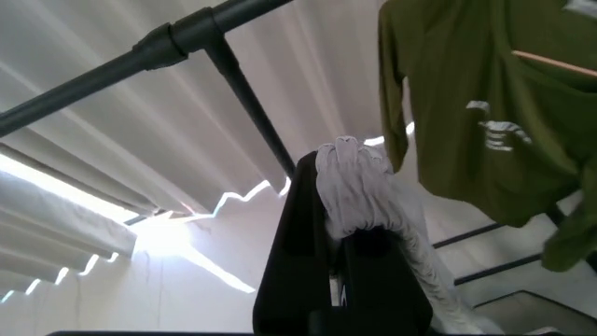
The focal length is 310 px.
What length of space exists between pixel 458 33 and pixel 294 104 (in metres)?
0.839

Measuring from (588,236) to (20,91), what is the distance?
5.045ft

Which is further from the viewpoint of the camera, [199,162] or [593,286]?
[199,162]

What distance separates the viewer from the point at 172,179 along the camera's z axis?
137.9 cm

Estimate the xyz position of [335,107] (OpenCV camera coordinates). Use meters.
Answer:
(0.161, -0.257, 1.254)

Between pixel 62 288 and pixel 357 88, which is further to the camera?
pixel 62 288

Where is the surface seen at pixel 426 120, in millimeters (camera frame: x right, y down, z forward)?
(262, -98, 606)

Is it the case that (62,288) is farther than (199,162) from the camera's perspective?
Yes

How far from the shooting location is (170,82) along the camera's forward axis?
3.387ft

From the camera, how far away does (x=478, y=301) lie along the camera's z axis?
1030 millimetres

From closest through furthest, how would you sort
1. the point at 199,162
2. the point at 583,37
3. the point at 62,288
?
the point at 583,37, the point at 199,162, the point at 62,288

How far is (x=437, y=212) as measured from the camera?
1242 millimetres

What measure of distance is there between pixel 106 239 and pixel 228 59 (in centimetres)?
160.2

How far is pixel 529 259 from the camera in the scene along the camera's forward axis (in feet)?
3.423

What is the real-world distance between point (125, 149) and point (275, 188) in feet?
2.278

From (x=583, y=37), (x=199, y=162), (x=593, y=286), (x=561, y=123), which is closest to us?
(x=583, y=37)

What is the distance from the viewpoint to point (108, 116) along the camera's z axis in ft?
3.518

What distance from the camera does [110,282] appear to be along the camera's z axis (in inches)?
62.96

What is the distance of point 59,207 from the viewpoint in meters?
1.354

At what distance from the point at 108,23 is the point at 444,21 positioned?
0.875 meters

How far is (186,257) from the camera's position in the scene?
1.532 meters

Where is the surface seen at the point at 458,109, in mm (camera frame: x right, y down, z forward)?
(293, -109, 543)

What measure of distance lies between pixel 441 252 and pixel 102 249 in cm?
165.6
